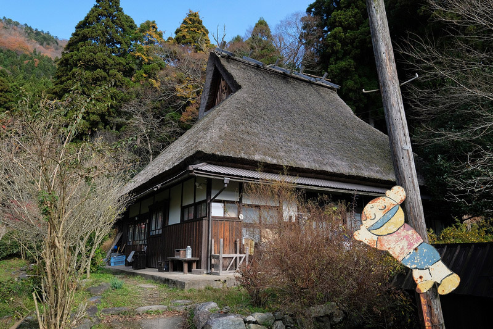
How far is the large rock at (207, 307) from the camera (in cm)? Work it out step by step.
Edges: (193, 309), (218, 306)
True size: about 36.0 cm
Size in the image = sqrt((218 - 193)^2 + (309 - 306)^2) = 25 px
Focal length: about 330 px
Depth = focal length * true size / size in the image = 330 * 36.0 / 25 = 475.2 cm
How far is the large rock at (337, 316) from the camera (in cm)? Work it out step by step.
Edges: (330, 323), (344, 313)
True size: about 25.5 cm
Size in the image = sqrt((344 - 330)^2 + (323 - 313)^2) = 17 px
Depth = focal length * true size / size in the image = 330 * 25.5 / 17 = 495.0 cm
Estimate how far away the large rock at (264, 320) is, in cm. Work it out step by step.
Edges: (253, 316), (274, 317)
True size: about 29.4 cm
Size in the image = sqrt((274 - 253)^2 + (317 - 316)^2) = 21 px
Depth = focal length * true size / size in the image = 330 * 29.4 / 21 = 462.0 cm
